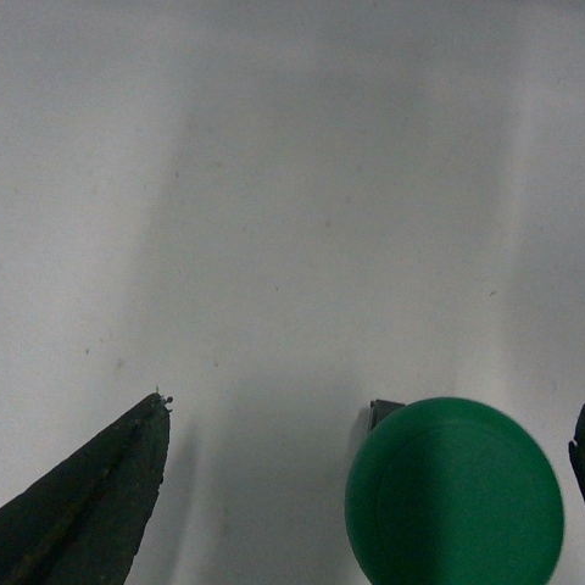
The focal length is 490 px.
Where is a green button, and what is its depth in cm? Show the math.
Position in the image: (455, 499)
Endpoints: (346, 491), (558, 491)
Size in the image = 558 - 346 = 212 px
Physical size ~ 3.6 cm
Depth = focal length * physical size / size in the image = 490 * 3.6 / 212 = 8.3 cm
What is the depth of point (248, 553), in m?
0.151
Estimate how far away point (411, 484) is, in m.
0.081
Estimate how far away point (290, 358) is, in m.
0.167
